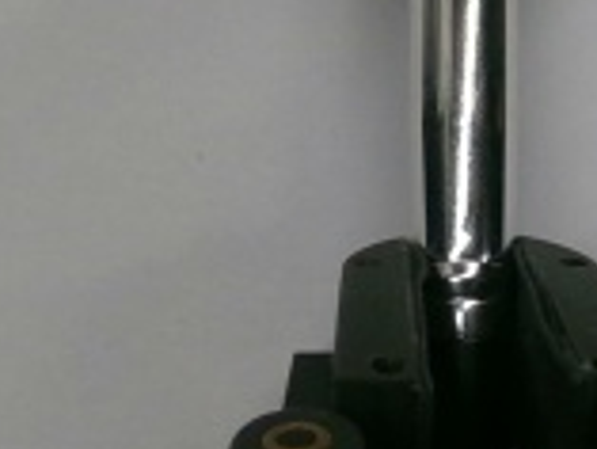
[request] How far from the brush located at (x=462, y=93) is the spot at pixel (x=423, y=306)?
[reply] Approx. 2.3 centimeters
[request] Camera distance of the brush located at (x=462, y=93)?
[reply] Approx. 8.9 centimeters
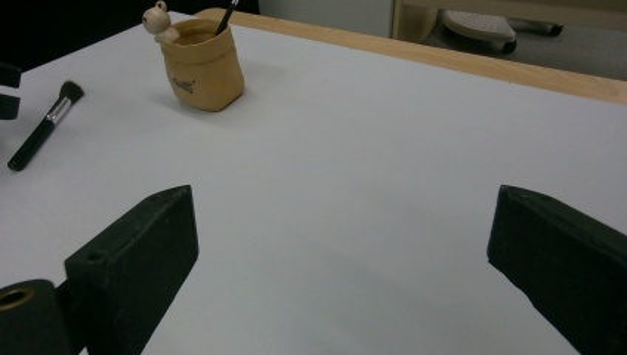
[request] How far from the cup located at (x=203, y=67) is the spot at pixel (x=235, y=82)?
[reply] Approx. 4.1 centimeters
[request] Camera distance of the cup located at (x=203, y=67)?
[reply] Approx. 32.4 centimeters
